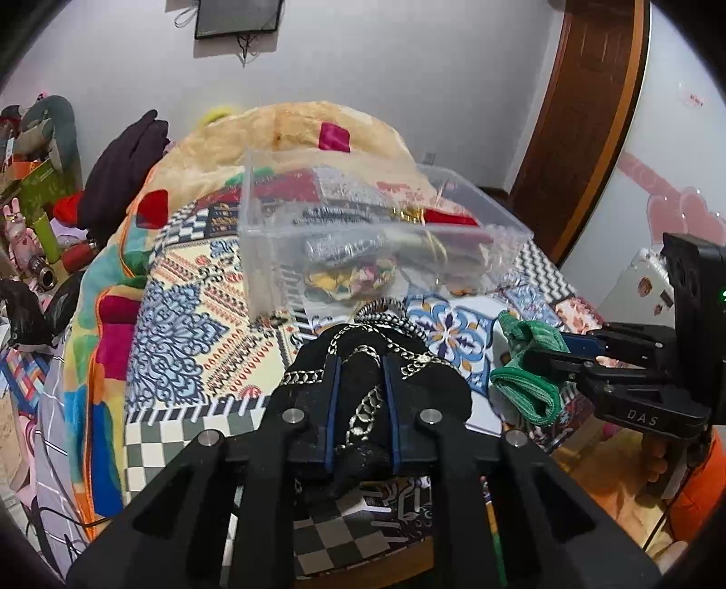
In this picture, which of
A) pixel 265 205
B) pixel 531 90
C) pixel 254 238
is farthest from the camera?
pixel 531 90

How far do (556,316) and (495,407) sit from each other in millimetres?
177

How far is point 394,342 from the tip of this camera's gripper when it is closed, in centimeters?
1.9

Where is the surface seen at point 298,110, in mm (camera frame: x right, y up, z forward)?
(-170, 477, 604)

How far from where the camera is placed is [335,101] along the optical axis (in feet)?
4.09

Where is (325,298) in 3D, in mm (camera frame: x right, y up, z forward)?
(-29, -5, 207)

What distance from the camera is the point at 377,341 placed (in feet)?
0.43

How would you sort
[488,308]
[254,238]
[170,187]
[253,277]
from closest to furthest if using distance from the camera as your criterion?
[254,238] → [253,277] → [488,308] → [170,187]

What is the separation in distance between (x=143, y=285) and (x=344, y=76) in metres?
1.42

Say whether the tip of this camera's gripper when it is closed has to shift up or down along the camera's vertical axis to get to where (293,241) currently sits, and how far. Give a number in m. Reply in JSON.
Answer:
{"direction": "up", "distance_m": 0.065}

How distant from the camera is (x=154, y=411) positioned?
123mm

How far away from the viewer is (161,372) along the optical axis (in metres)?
0.14

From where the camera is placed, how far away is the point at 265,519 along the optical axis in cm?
4.0

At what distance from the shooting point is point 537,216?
1.82 metres

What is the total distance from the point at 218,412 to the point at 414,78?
176.3 centimetres

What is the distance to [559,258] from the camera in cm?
113.6

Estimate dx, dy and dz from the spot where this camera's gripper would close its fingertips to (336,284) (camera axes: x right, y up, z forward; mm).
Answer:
(-19, 41, 68)

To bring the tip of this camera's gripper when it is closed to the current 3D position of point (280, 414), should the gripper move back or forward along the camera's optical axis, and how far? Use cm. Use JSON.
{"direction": "back", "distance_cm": 5.4}

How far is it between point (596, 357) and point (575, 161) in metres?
2.03

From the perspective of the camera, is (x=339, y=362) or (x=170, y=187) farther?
(x=170, y=187)

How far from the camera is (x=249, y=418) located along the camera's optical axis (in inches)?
5.52

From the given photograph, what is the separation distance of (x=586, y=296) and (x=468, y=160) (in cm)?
131.4

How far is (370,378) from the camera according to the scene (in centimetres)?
10.9

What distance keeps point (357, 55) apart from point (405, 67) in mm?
294

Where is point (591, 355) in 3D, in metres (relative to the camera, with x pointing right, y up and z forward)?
(0.168, -0.046, 0.150)

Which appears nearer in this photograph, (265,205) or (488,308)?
(488,308)

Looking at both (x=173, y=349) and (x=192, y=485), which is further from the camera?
(x=173, y=349)
